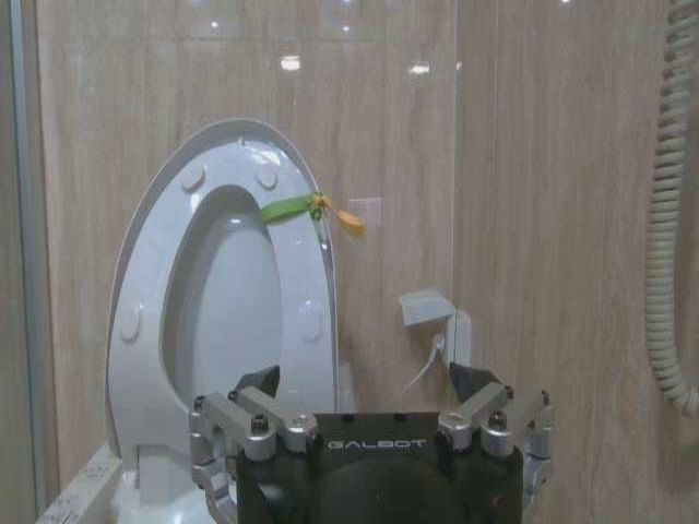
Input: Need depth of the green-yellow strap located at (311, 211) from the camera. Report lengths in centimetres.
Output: 59.9 centimetres
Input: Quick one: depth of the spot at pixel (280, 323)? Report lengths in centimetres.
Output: 63.4 centimetres
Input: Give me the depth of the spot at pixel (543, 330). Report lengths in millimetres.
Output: 506 millimetres
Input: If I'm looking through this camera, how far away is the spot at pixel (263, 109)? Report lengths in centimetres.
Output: 90.3 centimetres
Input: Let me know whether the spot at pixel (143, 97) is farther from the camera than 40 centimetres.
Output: Yep
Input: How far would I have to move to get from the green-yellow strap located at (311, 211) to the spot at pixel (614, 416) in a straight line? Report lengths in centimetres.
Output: 45.7 centimetres
